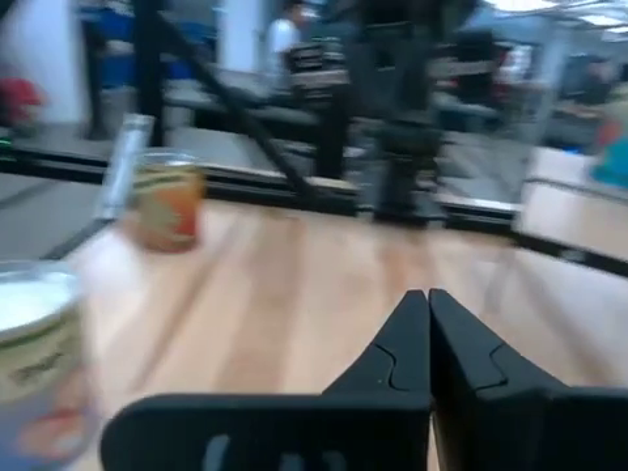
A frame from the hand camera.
> What's the remaining forward stroke to the can located at (169, 183)?
0.328 m
> from the fingertips, is the silver lid located at (15, 295) under 0.34 m away
Yes
> Tell me the sideways distance I'd have to cover to line up with the can located at (169, 183).
0.225 m to the left
